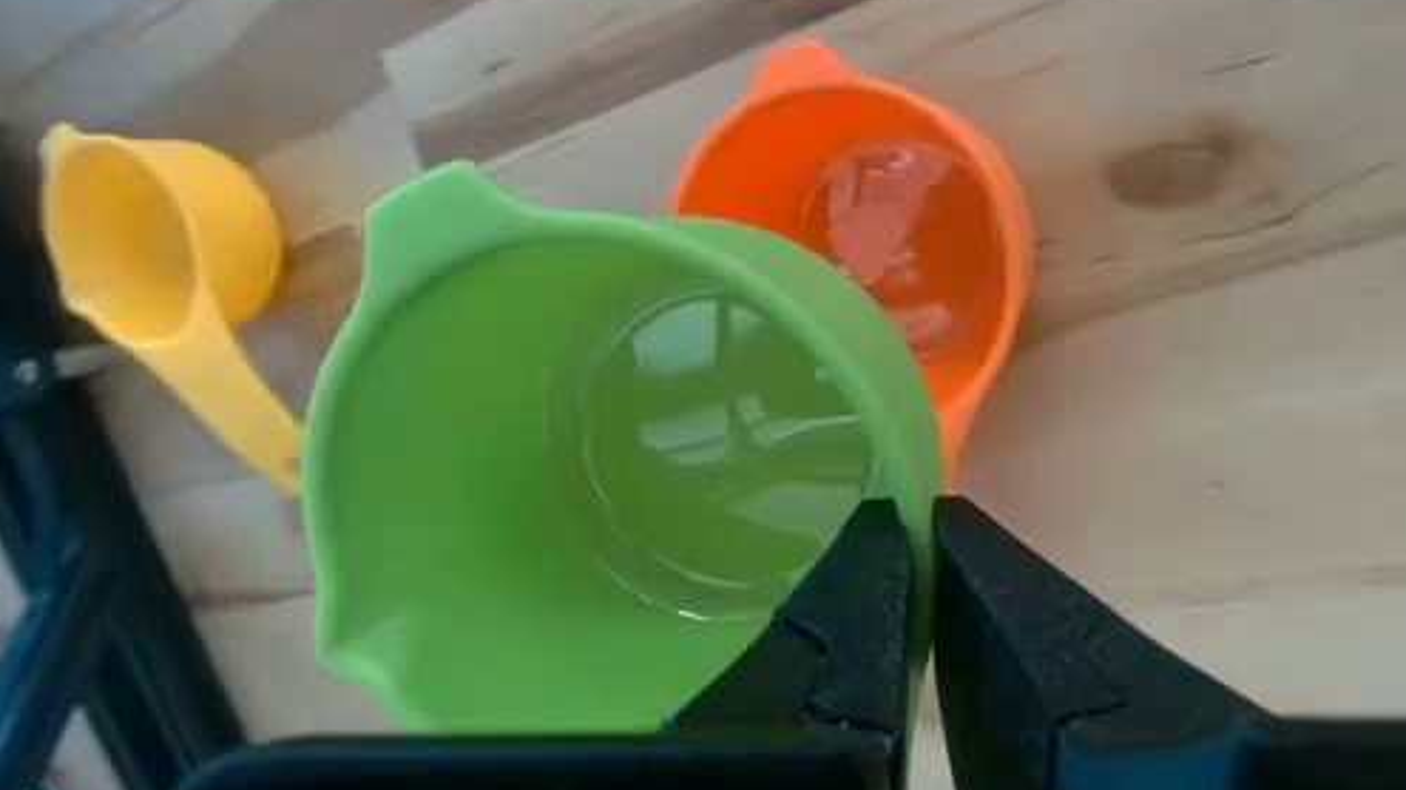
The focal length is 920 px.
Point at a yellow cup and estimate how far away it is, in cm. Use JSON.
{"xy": [163, 251], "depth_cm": 32.6}
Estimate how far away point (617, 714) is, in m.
0.132
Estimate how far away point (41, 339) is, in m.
0.374
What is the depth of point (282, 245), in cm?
33.1
